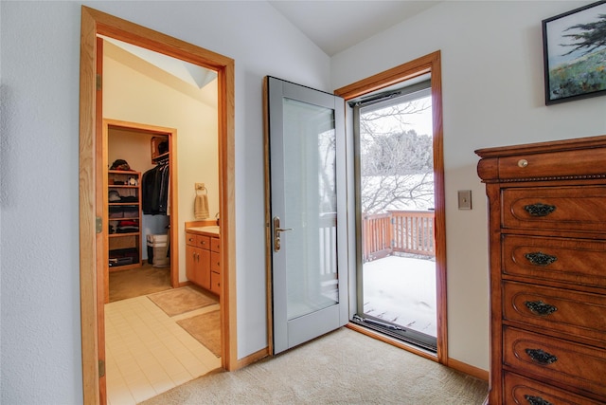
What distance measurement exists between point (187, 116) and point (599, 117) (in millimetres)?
4172

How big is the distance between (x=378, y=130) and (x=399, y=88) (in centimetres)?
46

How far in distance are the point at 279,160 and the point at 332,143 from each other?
25.2 inches

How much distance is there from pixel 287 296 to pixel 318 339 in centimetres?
52

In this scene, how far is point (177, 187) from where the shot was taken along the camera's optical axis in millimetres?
3941

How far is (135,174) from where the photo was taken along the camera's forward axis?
534cm

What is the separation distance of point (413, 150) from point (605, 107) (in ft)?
4.32

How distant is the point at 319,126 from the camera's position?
2.52 metres

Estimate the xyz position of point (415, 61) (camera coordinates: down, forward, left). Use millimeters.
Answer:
(-1058, 2141, -842)

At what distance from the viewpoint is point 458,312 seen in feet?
6.39

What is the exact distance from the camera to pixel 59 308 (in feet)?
4.61

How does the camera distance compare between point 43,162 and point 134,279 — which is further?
point 134,279

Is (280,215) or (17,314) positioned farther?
(280,215)

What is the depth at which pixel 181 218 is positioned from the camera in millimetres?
3984

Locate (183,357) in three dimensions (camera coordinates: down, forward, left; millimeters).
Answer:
(1203, 2225, 934)

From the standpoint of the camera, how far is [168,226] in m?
5.14

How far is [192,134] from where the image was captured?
4098 mm

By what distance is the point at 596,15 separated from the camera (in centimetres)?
144

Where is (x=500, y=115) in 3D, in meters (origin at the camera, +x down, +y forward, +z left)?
(-0.54, 1.76, -1.22)

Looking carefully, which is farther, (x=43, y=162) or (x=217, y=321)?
(x=217, y=321)

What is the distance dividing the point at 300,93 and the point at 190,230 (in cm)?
251

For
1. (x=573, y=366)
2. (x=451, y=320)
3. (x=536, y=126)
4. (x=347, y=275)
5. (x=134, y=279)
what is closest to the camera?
(x=573, y=366)

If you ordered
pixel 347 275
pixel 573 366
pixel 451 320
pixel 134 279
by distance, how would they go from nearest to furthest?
1. pixel 573 366
2. pixel 451 320
3. pixel 347 275
4. pixel 134 279
